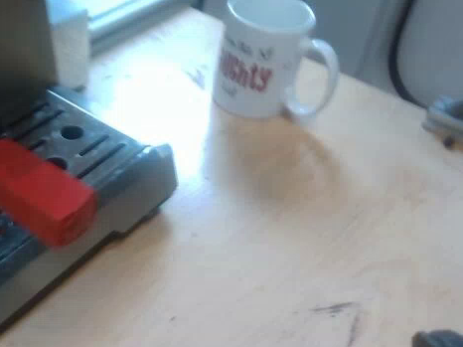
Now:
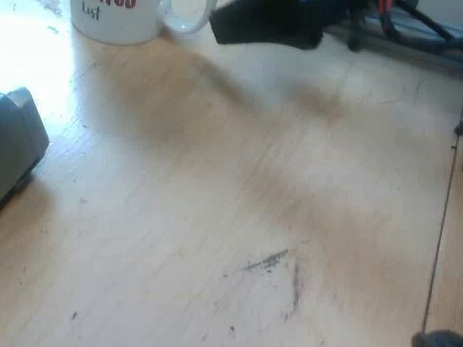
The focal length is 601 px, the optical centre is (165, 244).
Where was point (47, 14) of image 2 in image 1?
[194, 86]
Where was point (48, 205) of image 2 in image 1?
[167, 233]
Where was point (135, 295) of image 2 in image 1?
[221, 313]
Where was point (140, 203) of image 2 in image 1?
[238, 244]
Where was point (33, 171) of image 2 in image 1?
[161, 206]
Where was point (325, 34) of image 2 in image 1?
[426, 131]
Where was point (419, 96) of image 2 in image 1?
out of view
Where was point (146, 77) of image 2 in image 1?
[263, 146]
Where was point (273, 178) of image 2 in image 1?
[352, 244]
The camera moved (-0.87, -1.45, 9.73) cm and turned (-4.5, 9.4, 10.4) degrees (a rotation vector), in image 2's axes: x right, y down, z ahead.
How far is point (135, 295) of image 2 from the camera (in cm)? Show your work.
Match in image 1: (221, 313)
Lens distortion: small
Without the rotation = (221, 313) rotated by (4.5, -9.4, -10.4) degrees = (130, 263)
Disparity in y = 263 - 295 = -32 px
Pixels from centre = 263 - 244 = 19 px
Depth = (focal length * move down - pixels from centre * move ahead) / disparity = (601 * (-1.45) - 19 * 9.73) / (-32) = (-871.45 - 184.87) / (-32) = -1056.32 / (-32) = 33.0 cm
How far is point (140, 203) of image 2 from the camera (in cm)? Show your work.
Match in image 1: (238, 244)
Lens distortion: small
Without the rotation = (238, 244) rotated by (4.5, -9.4, -10.4) degrees = (134, 193)
Disparity in y = 193 - 203 = -10 px
Pixels from centre = 193 - 244 = -51 px
Depth = (focal length * move down - pixels from centre * move ahead) / disparity = (601 * (-1.45) - (-51) * 9.73) / (-10) = (-871.45 - (-496.23)) / (-10) = -375.22 / (-10) = 37.5 cm
